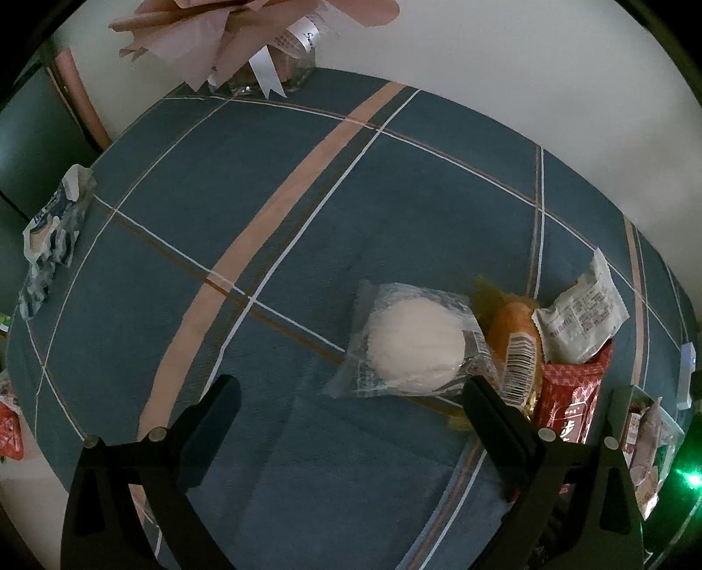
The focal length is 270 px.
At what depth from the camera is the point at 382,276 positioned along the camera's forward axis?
0.638 feet

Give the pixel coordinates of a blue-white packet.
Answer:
(52,236)

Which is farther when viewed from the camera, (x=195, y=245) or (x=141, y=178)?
(x=141, y=178)

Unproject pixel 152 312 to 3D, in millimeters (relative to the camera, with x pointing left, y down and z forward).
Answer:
(161, 10, 179)

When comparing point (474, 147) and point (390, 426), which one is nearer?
point (390, 426)

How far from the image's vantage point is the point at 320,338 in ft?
0.584

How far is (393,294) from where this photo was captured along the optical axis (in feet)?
0.468

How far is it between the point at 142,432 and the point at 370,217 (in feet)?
0.847

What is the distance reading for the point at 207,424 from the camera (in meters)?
0.074

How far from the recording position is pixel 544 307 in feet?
0.623

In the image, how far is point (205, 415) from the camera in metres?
0.075

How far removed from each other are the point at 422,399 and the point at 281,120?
32.2 centimetres

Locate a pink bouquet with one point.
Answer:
(246, 34)

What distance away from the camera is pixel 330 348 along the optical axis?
0.176 metres

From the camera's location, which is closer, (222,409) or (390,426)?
(222,409)

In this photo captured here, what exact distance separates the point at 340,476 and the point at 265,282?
0.479ft

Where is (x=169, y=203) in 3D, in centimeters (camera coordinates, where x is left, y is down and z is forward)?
(18.1, -9.9, 21.6)

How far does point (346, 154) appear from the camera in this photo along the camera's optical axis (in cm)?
23.7

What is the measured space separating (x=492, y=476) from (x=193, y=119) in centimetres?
52.3
